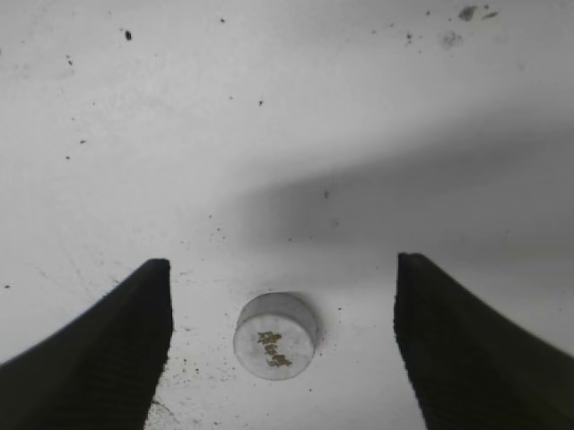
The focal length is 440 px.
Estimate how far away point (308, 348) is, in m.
0.153
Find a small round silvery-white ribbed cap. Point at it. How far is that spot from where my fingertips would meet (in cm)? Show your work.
Where the fingertips would meet: at (284, 290), depth ≈ 12.1 cm
Small round silvery-white ribbed cap: at (275, 331), depth ≈ 15.2 cm
Ahead = object depth - fingertip depth = 15.2 - 12.1 = 3.1 cm
Right of the fingertips ≈ -0.3 cm
Down from the fingertips ≈ 2.1 cm
Total distance = √(ahead² + right² + down²) = √(3.1² + (-0.3)² + 2.1²) = 3.8 cm
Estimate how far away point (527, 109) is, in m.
0.129
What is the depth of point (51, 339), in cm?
8.0
